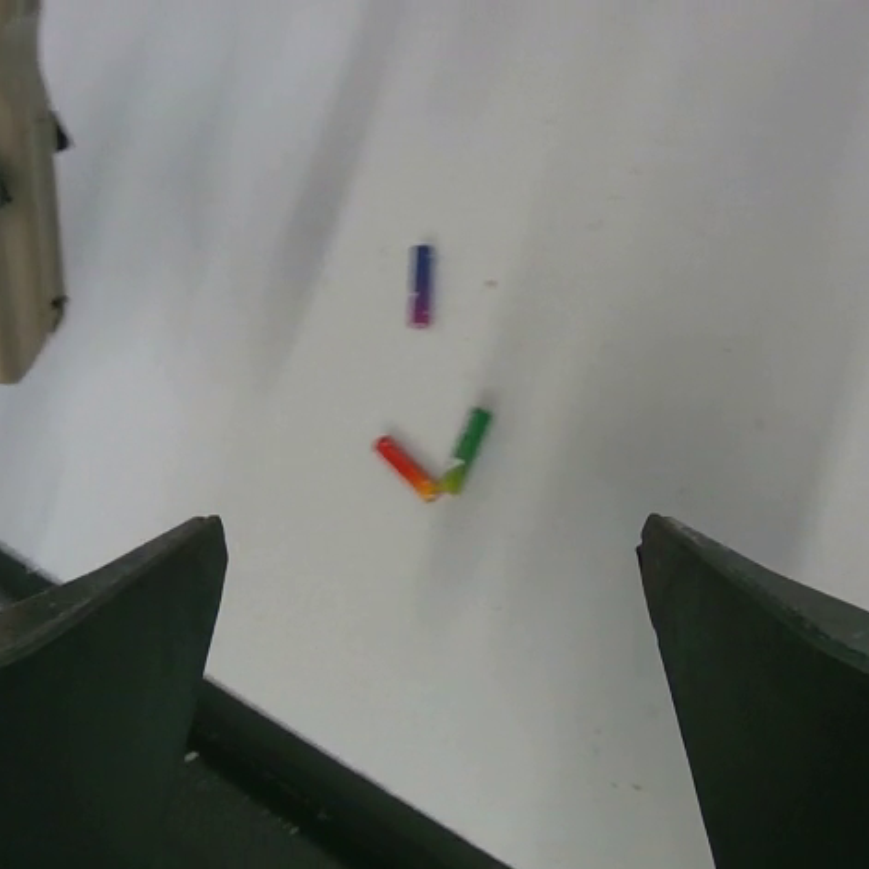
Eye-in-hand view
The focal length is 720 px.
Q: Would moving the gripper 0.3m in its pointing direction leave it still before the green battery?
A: no
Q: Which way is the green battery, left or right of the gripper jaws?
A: The green battery? right.
